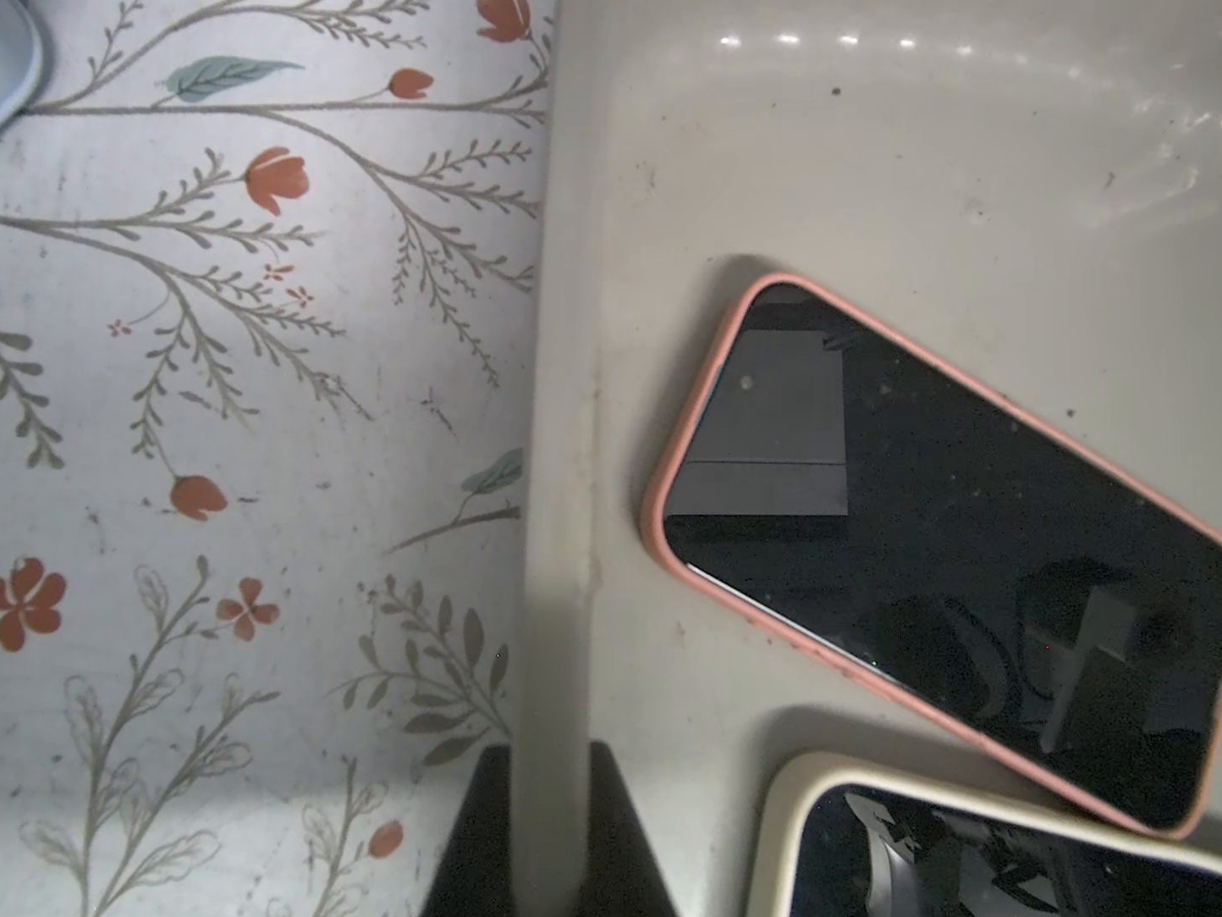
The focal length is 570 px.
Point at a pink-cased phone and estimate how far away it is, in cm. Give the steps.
Position in the image: (665, 473)
Edges: (884, 697), (1047, 423)
Apparent span = √((1047 − 884)² + (697 − 423)²) = 319 px
Physical span ≈ 6.9 cm
Distance = focal length × physical span / apparent span = 570 × 6.9 / 319 = 12.3 cm
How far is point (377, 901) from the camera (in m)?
0.122
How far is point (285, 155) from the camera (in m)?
0.142
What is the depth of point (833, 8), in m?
0.141
